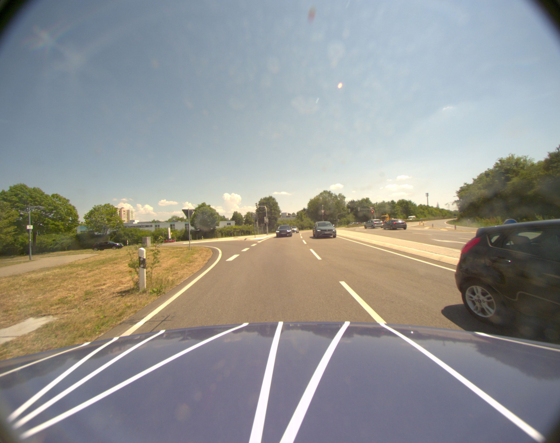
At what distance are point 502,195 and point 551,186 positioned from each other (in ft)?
27.7

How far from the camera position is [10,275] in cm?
877

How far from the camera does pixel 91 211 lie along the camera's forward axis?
52637 millimetres

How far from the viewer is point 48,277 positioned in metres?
7.32

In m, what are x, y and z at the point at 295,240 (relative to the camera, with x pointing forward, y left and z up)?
(19.15, -1.43, -1.60)

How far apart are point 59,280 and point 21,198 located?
182 ft

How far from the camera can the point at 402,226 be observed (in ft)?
84.1

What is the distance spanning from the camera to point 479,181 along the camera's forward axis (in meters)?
38.9

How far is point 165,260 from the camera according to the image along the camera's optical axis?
10234mm

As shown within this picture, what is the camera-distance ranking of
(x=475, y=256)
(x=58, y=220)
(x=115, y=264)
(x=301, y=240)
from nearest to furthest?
1. (x=475, y=256)
2. (x=115, y=264)
3. (x=301, y=240)
4. (x=58, y=220)

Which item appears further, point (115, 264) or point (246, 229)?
point (246, 229)

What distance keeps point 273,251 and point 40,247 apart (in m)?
71.7

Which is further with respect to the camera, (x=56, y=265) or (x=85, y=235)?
(x=85, y=235)

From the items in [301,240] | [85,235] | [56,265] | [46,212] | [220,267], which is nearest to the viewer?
[220,267]

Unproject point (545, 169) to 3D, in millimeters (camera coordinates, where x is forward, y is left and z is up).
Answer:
(22283, -29924, 6123)

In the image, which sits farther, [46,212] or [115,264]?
[46,212]

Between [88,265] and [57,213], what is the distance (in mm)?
49311

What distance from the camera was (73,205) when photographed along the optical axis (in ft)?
143

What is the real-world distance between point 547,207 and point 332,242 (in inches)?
1187

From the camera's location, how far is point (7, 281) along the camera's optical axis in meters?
7.16

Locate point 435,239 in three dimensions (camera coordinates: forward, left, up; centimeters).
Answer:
(374, -293, -30)

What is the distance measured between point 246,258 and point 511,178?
42417mm

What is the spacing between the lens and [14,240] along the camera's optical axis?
56.6 ft
